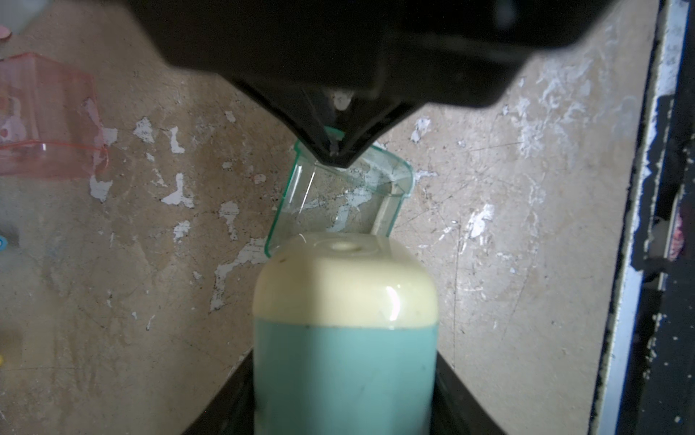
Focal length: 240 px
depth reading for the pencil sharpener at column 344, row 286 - 6.3 cm
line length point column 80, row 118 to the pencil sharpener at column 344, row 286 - 21.3 cm
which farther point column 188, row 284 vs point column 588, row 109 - point column 188, row 284
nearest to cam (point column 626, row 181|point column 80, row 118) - point column 626, row 181
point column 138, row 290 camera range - 16.2 cm
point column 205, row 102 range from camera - 14.9 cm
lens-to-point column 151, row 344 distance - 16.3 cm
